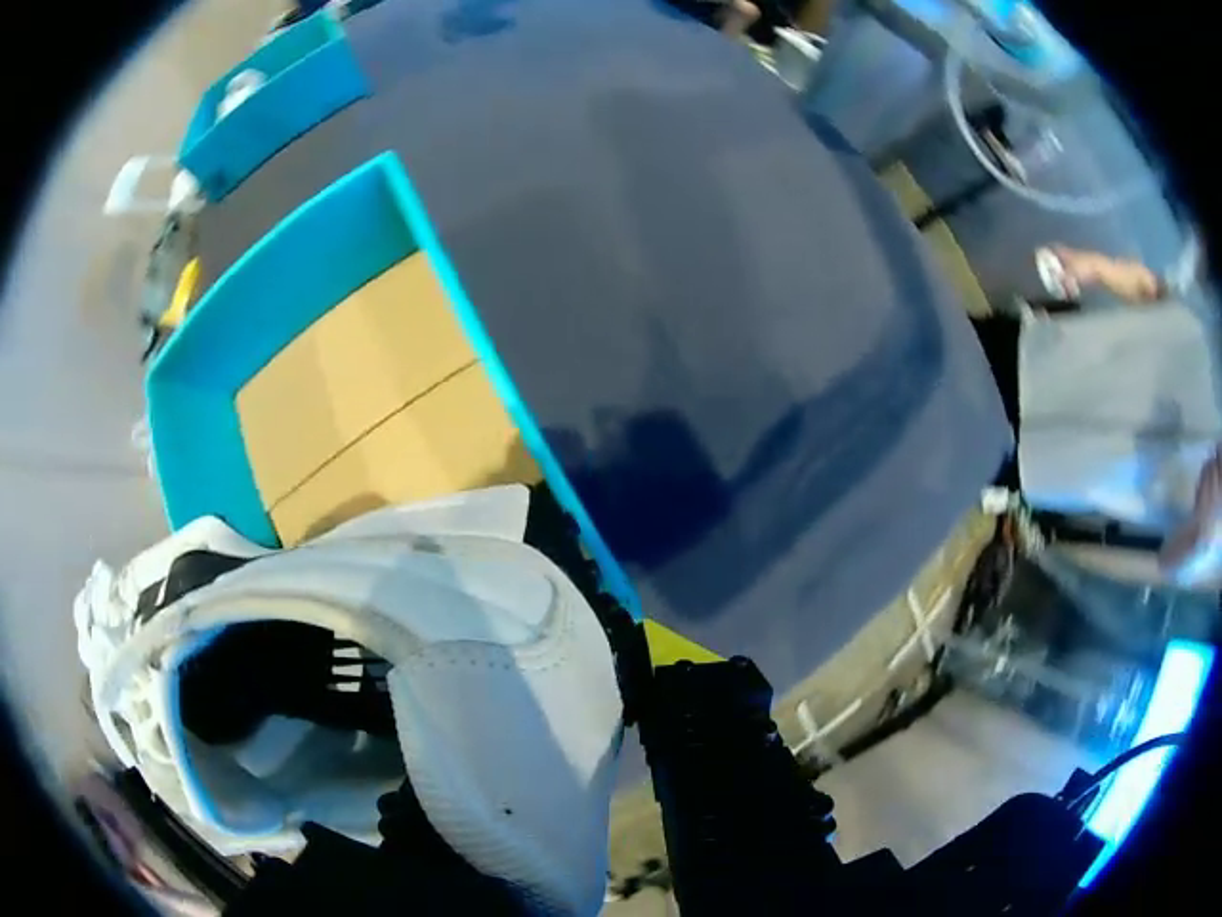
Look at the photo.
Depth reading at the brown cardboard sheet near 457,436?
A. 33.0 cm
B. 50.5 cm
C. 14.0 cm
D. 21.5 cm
A
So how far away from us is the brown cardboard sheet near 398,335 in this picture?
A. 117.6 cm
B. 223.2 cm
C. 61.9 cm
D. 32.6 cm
D
